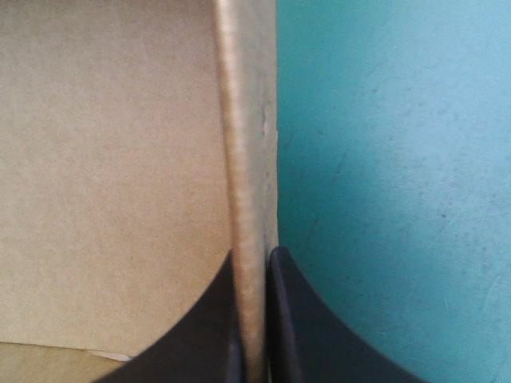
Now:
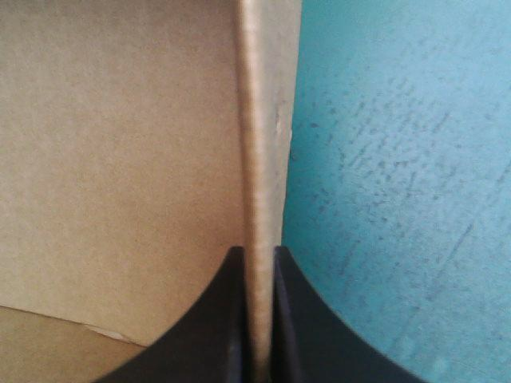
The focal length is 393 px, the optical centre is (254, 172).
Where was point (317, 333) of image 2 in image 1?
on the gripper
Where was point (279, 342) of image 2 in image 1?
on the gripper
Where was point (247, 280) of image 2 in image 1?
on the gripper
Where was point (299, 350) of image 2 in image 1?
on the gripper
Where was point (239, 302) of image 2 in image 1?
on the gripper
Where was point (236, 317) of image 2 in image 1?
on the gripper
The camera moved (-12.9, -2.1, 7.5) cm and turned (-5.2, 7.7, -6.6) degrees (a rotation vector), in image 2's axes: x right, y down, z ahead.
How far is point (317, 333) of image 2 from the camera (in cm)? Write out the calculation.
In image 1: it moves with the camera, so can't triangulate
Depth ≈ 7.5 cm
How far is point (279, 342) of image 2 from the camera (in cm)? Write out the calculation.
In image 1: it moves with the camera, so can't triangulate
Depth ≈ 8.3 cm
